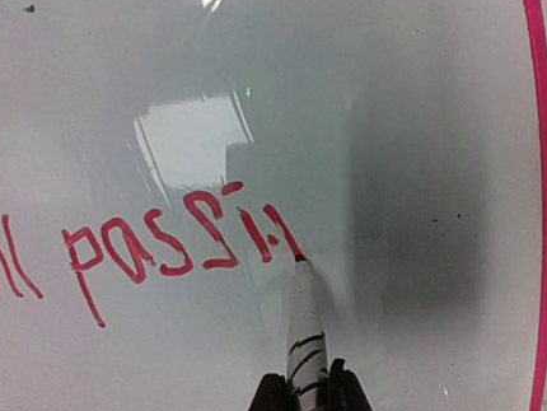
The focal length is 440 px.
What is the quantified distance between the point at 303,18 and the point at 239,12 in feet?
0.061

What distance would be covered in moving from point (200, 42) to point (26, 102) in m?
0.066

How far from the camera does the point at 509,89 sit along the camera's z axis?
118mm

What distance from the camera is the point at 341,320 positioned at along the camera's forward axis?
0.150 m

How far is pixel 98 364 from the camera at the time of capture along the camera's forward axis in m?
0.167

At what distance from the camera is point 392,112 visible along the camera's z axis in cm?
12.5

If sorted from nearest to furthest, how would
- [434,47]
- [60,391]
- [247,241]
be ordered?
[434,47] → [247,241] → [60,391]

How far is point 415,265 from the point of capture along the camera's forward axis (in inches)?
5.55

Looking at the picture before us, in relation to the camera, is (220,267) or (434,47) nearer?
(434,47)

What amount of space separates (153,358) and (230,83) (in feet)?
0.358

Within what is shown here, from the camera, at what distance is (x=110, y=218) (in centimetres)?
14.4

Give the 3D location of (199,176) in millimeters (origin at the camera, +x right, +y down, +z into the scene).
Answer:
(-23, -9, 136)

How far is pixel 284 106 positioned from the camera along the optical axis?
127mm

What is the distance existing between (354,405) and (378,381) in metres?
0.091

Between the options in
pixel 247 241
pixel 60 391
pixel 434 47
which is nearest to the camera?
pixel 434 47

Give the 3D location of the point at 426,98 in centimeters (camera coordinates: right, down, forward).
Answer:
(4.6, -3.2, 12.2)

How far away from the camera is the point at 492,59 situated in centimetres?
11.6

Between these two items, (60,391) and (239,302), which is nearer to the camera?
(239,302)

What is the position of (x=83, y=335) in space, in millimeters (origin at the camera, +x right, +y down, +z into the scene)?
(-77, 53, 163)

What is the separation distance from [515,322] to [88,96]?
0.566 ft

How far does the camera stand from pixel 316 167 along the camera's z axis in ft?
0.434

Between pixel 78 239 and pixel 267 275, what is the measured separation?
0.227 feet

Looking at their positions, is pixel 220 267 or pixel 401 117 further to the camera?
pixel 220 267
